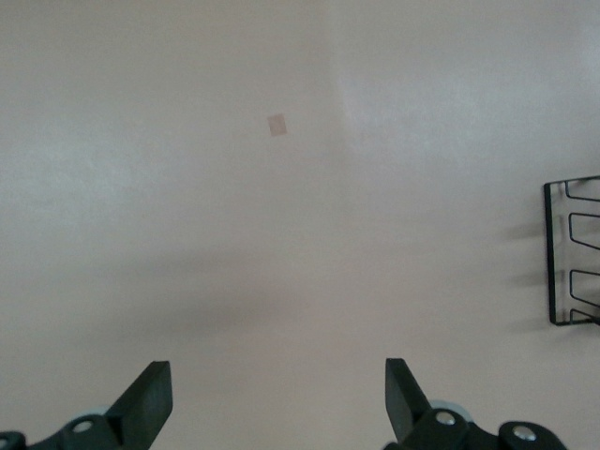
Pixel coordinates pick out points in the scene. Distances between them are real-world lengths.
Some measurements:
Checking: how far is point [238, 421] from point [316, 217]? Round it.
15 inches.
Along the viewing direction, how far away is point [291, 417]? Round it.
24 inches.
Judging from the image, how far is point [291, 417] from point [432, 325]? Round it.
11 inches.
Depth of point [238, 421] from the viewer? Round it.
24 inches.
